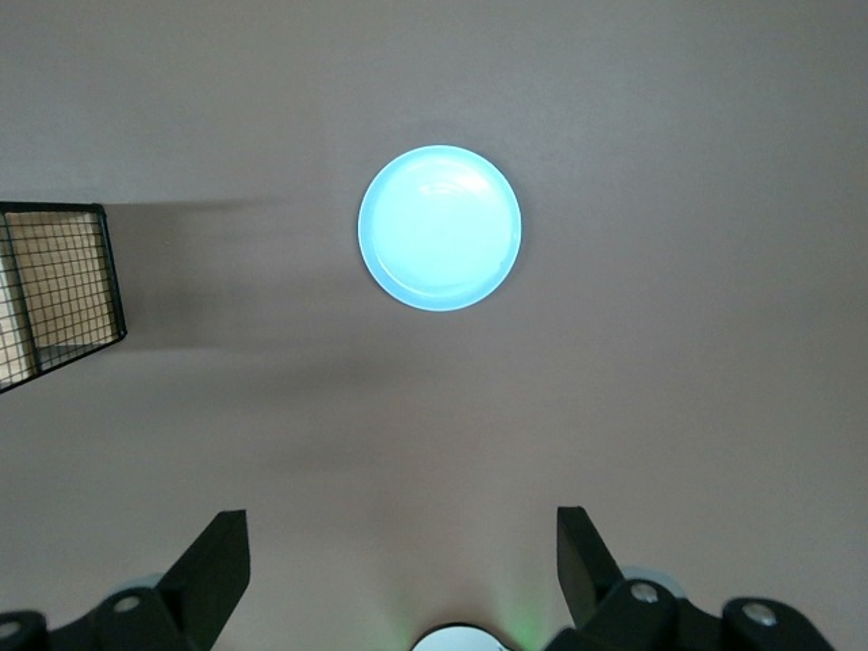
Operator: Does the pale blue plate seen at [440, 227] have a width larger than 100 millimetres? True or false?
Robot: true
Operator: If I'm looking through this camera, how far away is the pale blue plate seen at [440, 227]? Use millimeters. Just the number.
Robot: 612
